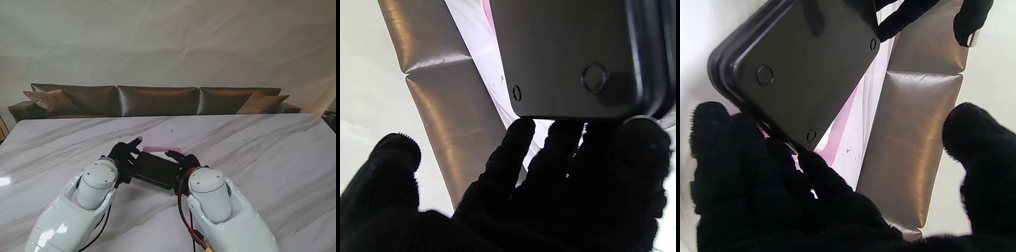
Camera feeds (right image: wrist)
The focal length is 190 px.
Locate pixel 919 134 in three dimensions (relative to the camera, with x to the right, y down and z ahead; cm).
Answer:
(18.2, 2.1, 52.0)

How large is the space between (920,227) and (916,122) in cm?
25.5

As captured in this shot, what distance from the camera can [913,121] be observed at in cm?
53.4

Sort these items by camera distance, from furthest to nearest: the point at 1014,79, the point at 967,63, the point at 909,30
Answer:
the point at 909,30, the point at 967,63, the point at 1014,79

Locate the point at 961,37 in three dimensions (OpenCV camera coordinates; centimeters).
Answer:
(8.8, -6.9, 16.0)

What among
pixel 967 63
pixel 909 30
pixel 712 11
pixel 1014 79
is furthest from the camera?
pixel 909 30

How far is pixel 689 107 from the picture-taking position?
0.154 m

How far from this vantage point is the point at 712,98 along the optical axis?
6.70 inches

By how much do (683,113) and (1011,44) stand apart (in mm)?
638

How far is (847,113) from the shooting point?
315 mm

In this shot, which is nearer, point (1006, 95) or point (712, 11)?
point (712, 11)

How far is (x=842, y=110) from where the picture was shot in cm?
31.1

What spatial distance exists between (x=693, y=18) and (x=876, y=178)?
0.500 meters

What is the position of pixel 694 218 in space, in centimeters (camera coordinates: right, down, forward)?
(-15.2, 9.2, 17.1)

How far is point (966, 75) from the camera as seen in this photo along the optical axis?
0.510 metres

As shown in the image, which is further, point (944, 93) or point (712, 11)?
point (944, 93)

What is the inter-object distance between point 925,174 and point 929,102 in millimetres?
186

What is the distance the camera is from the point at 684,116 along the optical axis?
0.152m

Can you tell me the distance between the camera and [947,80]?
1.722ft

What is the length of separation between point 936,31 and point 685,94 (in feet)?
2.036

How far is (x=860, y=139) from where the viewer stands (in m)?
0.524

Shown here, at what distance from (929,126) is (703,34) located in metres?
0.499

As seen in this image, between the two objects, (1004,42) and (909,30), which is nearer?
(1004,42)
